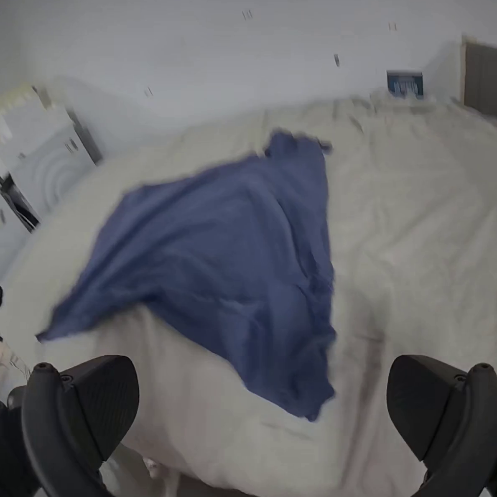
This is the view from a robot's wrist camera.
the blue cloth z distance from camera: 35.8 centimetres
